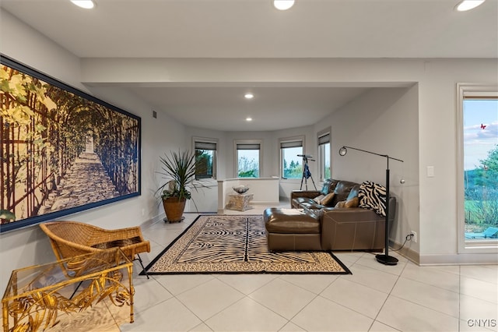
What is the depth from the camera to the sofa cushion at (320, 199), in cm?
428.9
